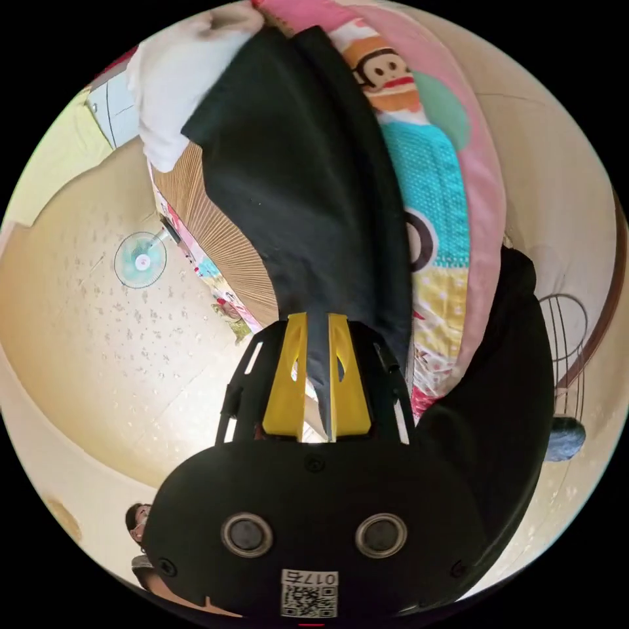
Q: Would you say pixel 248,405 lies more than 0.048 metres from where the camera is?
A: yes
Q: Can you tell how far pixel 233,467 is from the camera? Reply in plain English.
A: The image puts pixel 233,467 at a depth of 0.041 metres.
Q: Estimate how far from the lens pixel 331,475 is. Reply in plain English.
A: Pixel 331,475 is at a depth of 0.041 metres.
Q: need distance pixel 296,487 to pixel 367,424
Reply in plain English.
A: Between pixel 296,487 and pixel 367,424, the distance is 0.034 metres.
